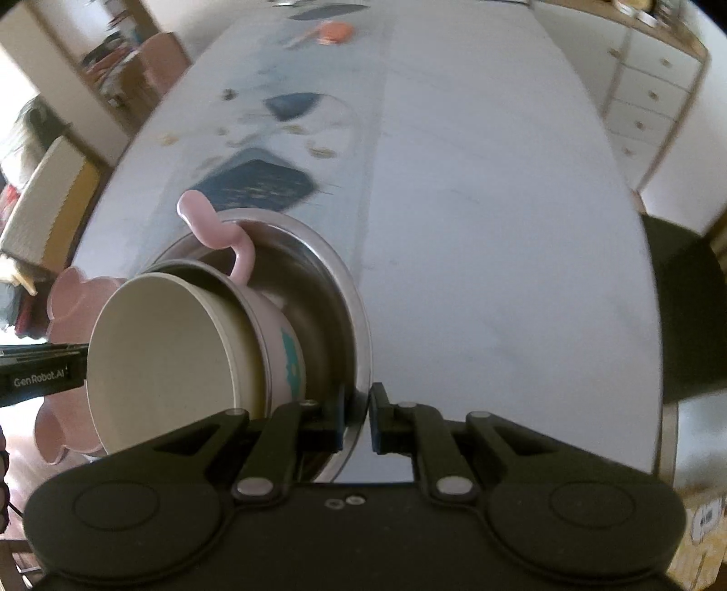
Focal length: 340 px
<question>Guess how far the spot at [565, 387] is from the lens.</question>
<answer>0.230 m.</answer>
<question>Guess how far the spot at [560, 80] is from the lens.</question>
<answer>0.352 m.</answer>
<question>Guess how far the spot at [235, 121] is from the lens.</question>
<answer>0.432 m.</answer>
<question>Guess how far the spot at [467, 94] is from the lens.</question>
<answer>0.363 m.</answer>
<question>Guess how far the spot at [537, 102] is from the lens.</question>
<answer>0.339 m.</answer>
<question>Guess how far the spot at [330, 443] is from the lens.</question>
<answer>0.093 m.</answer>
